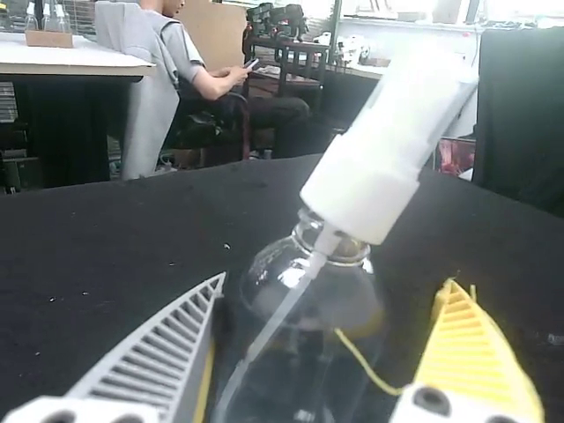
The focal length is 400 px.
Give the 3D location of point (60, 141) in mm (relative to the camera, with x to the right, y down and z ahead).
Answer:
(-596, -184, 1132)

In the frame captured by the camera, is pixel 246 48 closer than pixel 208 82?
No

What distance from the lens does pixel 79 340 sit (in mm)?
200

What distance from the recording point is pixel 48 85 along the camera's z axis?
1.043 meters

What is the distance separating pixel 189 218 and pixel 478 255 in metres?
0.237

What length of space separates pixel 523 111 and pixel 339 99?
1.326 metres

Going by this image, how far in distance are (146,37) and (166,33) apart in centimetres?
6.5

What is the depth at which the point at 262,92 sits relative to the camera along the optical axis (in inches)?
68.08

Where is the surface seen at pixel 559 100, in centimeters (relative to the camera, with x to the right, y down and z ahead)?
(37.4, -13.9, 52.2)

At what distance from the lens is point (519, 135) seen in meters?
0.596

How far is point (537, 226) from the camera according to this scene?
0.387 meters

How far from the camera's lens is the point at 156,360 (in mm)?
89

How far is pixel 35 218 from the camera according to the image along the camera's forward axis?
0.303 m

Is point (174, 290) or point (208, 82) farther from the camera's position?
point (208, 82)

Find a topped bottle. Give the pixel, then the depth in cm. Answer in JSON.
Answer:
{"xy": [308, 335], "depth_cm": 10.0}

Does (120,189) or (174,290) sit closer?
(174,290)

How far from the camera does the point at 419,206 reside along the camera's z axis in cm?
40.3

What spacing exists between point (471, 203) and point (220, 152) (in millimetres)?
1321
